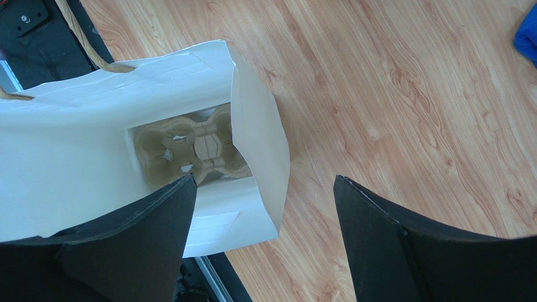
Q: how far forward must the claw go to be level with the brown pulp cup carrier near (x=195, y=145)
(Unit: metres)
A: 0.182 metres.
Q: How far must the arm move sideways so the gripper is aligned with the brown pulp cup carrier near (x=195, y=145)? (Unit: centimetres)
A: 10.4 centimetres left.
